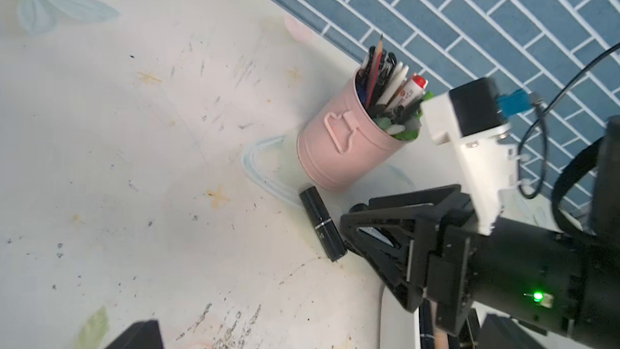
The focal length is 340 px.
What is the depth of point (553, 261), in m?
0.180
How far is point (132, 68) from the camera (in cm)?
34.5
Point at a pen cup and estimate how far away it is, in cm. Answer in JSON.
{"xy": [342, 145], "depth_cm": 36.0}
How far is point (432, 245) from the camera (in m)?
0.207
